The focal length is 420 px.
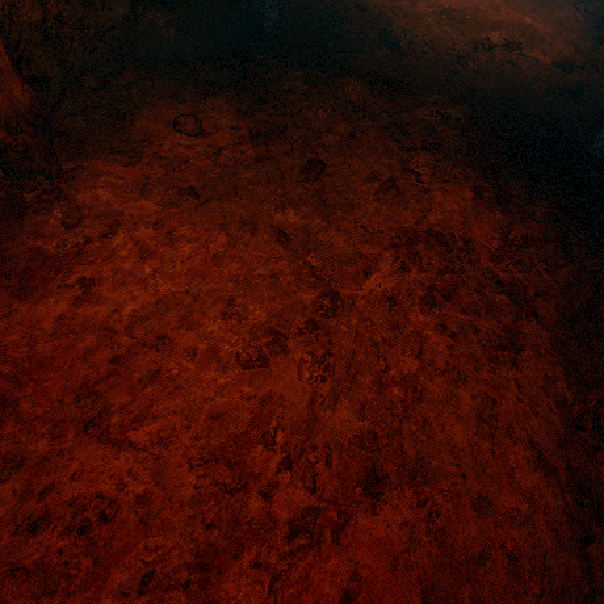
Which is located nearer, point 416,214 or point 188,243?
point 188,243

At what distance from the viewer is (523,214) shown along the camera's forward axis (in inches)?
139

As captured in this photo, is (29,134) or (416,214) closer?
(29,134)

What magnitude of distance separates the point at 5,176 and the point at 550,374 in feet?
12.8

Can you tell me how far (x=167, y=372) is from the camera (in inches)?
105

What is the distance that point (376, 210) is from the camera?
3427mm

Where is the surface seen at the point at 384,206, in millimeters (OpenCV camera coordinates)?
(703, -811, 3438)

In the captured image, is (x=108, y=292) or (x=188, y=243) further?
(x=188, y=243)

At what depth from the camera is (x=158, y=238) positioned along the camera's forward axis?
308cm

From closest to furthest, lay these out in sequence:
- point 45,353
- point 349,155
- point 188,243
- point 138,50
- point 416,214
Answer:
1. point 45,353
2. point 188,243
3. point 416,214
4. point 349,155
5. point 138,50

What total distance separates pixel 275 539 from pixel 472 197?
296 centimetres

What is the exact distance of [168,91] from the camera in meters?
4.02

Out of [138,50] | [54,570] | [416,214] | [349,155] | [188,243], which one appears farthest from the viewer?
[138,50]

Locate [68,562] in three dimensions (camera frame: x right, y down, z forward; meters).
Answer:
(-1.01, 1.14, 2.08)

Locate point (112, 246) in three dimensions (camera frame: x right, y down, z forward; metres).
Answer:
(-1.30, -0.40, 3.05)

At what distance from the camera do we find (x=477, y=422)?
2.53 meters

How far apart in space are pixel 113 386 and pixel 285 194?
1.91 metres

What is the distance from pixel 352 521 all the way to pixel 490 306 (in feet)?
5.88

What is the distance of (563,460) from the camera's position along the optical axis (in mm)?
2425

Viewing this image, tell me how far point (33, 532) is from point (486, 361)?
8.56 feet

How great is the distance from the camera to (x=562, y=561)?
2165 millimetres

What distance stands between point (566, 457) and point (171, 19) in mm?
5130

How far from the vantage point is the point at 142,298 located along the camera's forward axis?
2.86 meters
